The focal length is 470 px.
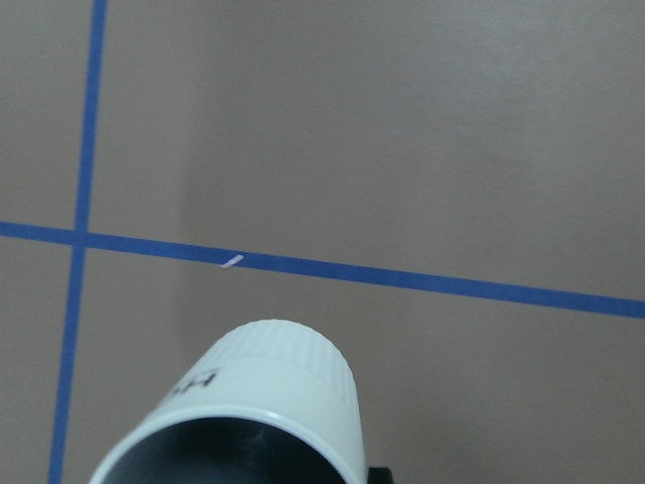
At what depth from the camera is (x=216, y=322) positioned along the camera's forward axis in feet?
0.985

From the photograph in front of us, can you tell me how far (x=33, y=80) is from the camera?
31.8cm

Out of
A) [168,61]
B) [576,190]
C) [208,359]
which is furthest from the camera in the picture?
[168,61]

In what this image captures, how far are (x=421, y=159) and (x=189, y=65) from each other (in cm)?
16.2

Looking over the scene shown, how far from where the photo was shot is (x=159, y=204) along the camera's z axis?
0.306 meters

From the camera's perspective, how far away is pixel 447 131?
0.924ft

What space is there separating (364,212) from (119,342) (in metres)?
0.183

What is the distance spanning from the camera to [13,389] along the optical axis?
12.55 inches

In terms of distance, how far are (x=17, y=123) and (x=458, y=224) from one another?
11.89 inches

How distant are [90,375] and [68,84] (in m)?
0.197

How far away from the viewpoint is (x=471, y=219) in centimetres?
28.0

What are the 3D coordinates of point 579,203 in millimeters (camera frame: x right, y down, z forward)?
(150, -22, 272)

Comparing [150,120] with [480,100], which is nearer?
[480,100]

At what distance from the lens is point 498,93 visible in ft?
0.912

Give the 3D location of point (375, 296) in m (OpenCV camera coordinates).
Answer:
(0.032, 0.035, 0.287)

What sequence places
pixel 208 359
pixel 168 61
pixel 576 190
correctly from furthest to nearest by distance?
pixel 168 61, pixel 576 190, pixel 208 359

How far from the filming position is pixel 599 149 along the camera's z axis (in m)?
0.270

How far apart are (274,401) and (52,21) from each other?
1.066ft

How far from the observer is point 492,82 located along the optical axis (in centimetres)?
27.8

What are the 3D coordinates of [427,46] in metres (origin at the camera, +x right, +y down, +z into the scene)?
(0.063, -0.118, 0.283)

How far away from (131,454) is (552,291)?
239 mm

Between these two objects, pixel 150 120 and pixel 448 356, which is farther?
pixel 150 120
